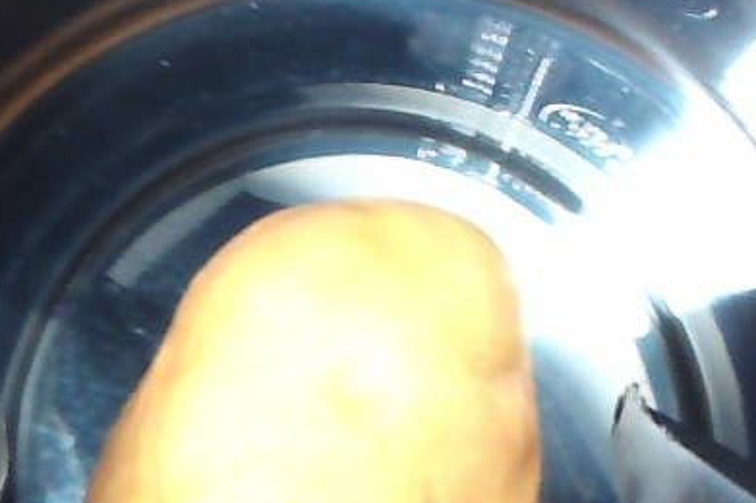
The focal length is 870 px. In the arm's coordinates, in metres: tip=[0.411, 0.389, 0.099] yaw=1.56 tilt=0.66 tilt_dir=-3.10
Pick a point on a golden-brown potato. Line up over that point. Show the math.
Golden-brown potato: pixel (316, 445)
Where the gripper would land: (310, 418)
Gap right in the picture: about 0.001 m
Gap up in the picture: about -0.006 m
Picture right, in the arm's axes = (cos(yaw), sin(yaw)) = (cos(1.56), sin(1.56)) = (0.011, 1.000)
Picture up, in the arm's axes = (-sin(yaw), cos(yaw)) = (-1.000, 0.011)
Move = gap right * picture right + gap up * picture up = 0.001 * (0.011, 1.000) + (-0.006) * (-1.000, 0.011) = (0.006, 0.001) m
Goal = tip + move = (0.411, 0.389) + (0.006, 0.001) = (0.417, 0.390) m
Distance to move = sqrt(0.006^2 + 0.001^2) = 0.006 m
Lined up before the move (within 0.02 m)? 0.006 < 0.02, so yes
